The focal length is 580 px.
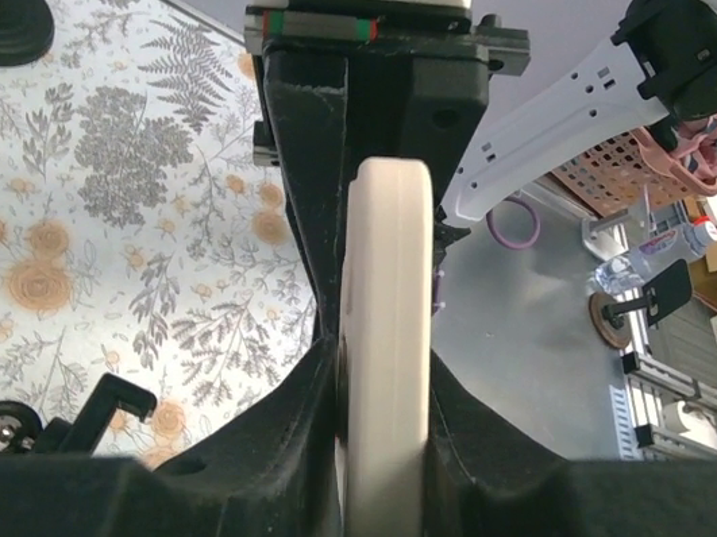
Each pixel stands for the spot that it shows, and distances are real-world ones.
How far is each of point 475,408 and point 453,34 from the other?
10.9cm

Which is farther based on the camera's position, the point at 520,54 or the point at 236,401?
the point at 236,401

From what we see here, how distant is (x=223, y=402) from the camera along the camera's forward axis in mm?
492

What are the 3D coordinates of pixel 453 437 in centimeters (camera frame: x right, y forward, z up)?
(1.4, 8.7, -2.6)

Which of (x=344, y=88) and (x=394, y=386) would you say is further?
(x=344, y=88)

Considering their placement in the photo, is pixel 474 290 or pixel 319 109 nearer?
pixel 319 109

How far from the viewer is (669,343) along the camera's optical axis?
8.932 ft

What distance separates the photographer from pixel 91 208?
0.505 metres

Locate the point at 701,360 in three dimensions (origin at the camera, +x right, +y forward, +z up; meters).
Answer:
(1.739, 2.843, -0.470)

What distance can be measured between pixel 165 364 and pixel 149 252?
0.103 meters

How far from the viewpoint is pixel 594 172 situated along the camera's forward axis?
3.067ft

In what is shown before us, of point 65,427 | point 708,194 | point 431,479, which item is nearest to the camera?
point 431,479

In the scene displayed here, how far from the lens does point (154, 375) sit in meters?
0.471

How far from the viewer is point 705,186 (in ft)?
2.961

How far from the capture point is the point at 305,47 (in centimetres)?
15.4

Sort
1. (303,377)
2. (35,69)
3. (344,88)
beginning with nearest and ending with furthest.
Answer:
(303,377) → (344,88) → (35,69)

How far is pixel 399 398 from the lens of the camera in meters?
0.089

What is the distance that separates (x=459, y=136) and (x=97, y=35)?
1.790 ft

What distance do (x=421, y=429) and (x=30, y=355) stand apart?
42.3 cm

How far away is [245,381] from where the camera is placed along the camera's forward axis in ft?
1.681

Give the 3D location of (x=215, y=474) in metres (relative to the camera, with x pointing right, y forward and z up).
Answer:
(-0.017, 0.069, -0.024)

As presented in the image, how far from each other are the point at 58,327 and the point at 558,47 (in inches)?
26.53

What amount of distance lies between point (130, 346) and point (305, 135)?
0.362 meters
